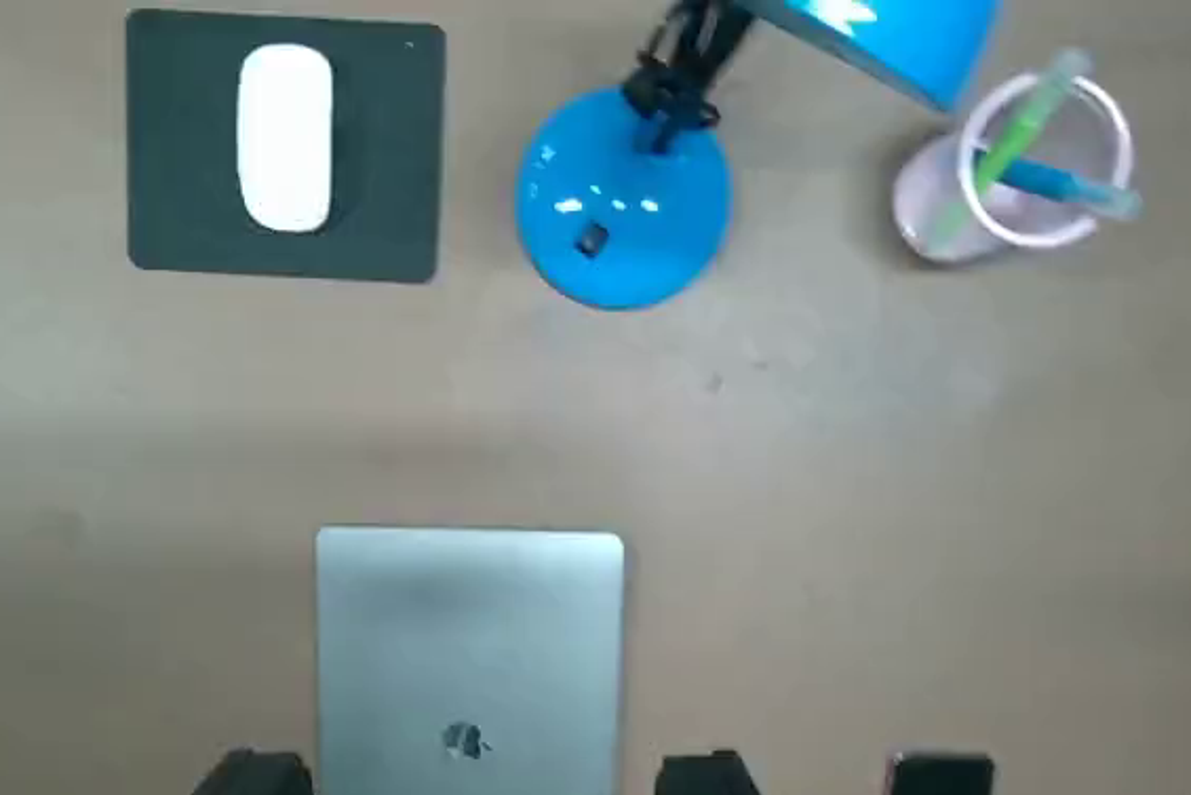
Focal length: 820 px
Input: Need depth of the closed silver laptop from the camera. (Unit: centimeters) Just the number.
Output: 57.8
Input: How wide should I open the fingers to get around the white mouse? (Unit: centimeters) Just the number.
Output: 5.9
Input: Along the viewing direction, how far away is the white mouse? (Unit: centimeters) Just the number.
Output: 50.6
Input: Compute the real length of the white mouse. (Unit: centimeters) Just the number.
Output: 11.1
